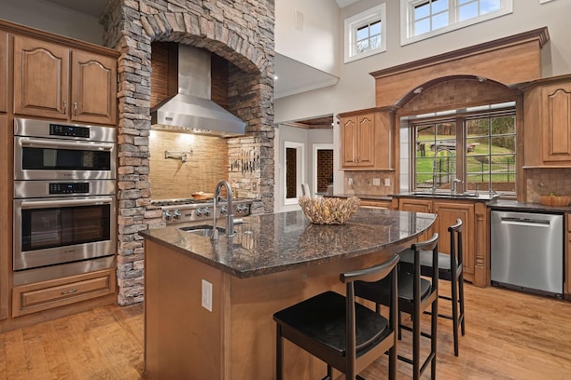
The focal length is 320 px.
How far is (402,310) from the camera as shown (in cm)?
180

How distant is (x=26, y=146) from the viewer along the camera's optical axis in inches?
107

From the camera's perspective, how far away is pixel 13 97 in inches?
105

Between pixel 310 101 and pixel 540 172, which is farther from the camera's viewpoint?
pixel 310 101

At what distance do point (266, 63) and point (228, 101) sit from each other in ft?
2.83

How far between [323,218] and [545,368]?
1.75 m

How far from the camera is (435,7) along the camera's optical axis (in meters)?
4.77

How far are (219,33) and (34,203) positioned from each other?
106 inches

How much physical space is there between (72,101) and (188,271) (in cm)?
234

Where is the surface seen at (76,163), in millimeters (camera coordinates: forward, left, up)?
(2962, 1925, 245)

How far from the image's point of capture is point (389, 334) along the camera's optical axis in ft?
4.76

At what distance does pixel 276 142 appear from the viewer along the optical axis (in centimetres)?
775

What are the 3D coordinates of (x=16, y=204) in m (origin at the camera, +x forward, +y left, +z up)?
(2.67, 2.23, -0.12)

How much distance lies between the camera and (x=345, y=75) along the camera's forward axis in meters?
5.73

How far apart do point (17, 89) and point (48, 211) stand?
1047mm

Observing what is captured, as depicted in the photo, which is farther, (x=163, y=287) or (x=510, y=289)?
(x=510, y=289)

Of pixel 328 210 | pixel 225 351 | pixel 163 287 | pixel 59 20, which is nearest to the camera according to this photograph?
pixel 225 351

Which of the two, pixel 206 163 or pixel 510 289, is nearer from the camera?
pixel 510 289

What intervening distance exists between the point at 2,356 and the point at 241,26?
13.3 ft

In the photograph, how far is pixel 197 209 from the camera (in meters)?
3.78

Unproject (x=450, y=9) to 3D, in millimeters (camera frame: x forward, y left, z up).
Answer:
(4590, -2352, 2578)

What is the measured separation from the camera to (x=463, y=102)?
4416 mm

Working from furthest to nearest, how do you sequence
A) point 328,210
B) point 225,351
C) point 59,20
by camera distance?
point 59,20
point 328,210
point 225,351
